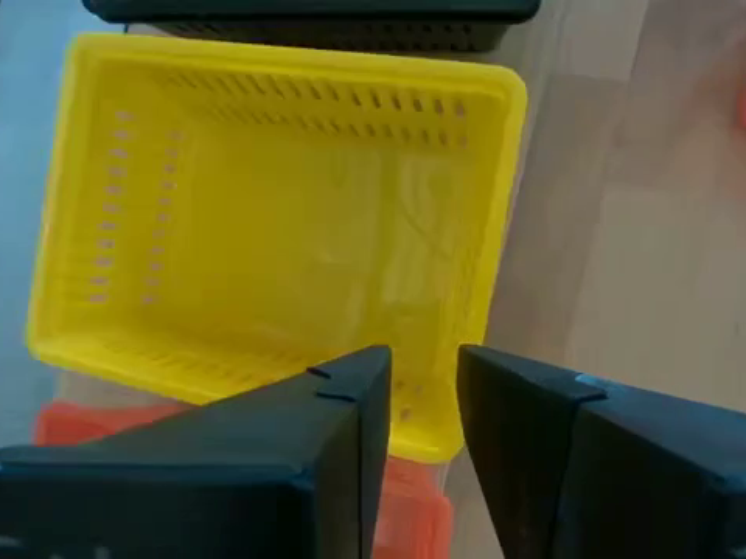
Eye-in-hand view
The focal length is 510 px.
**Question:** fingers to the yellow basket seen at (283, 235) how far
(A) 13.6 cm (B) 20.8 cm
**Answer:** A

